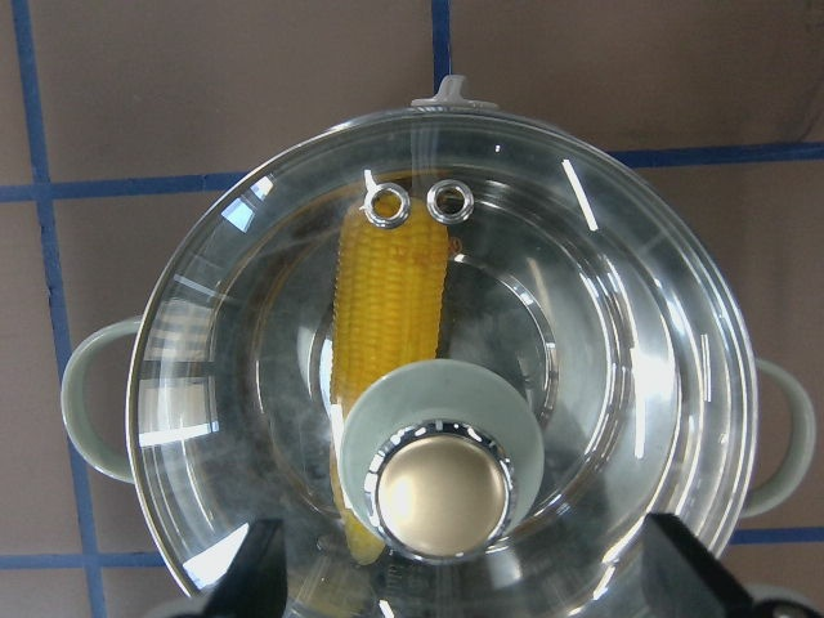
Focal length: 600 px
Input: Please give the horizontal and the vertical move that line up the jaws with the corn. In centimeters, please. Positive means right and up.
Output: [-2.3, +6.6]
Input: Estimate the sideways and vertical offset of the lid at (482,238) from the gripper's line of sight. In centimeters, please. Use signs: + is right and up.
Output: [+2.1, +8.1]
Input: how much further does the gripper need to advance to be level with the lid at (482,238)
In centimeters, please.
Output: 14.9
Input: Does the TCP fall short of the corn after 4cm along its heading? (Y/N)
Output: Y
